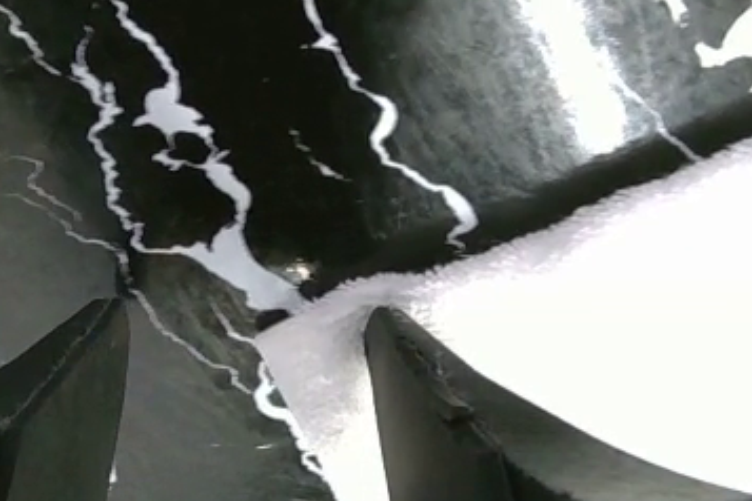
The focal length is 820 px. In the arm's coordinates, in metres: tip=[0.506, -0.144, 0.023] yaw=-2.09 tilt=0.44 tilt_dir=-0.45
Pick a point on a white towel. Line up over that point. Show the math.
White towel: pixel (721, 318)
Where the gripper would land: (249, 303)
Offset right in the picture ≈ 0.088 m
Offset up in the picture ≈ 0.002 m
Picture right, in the arm's axes = (cos(yaw), sin(yaw)) = (cos(-2.09), sin(-2.09)) = (-0.496, -0.868)
Picture up, in the arm's axes = (-sin(yaw), cos(yaw)) = (0.868, -0.496)
Move = offset right * picture right + offset up * picture up = 0.088 * (-0.496, -0.868) + 0.002 * (0.868, -0.496) = (-0.042, -0.077) m
New position = tip + move = (0.506, -0.144) + (-0.042, -0.077) = (0.464, -0.221) m
Distance to move = sqrt((-0.042)^2 + (-0.077)^2) = 0.088 m
Lined up before the move (within 0.02 m)? 0.088 >= 0.02, so no
